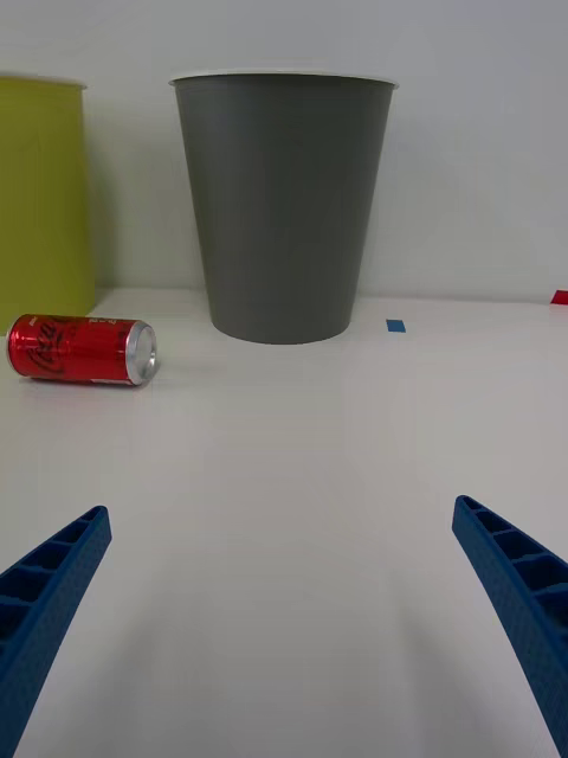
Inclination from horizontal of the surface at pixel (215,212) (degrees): 83°
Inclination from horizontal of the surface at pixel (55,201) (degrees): 85°
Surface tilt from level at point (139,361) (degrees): 88°
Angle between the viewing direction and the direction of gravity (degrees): 62°
